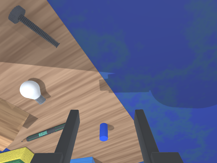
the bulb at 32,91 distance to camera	19 cm.
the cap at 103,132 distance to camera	25 cm.
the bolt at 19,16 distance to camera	15 cm.
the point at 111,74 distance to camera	21 cm.
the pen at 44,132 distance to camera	26 cm.
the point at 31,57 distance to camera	19 cm.
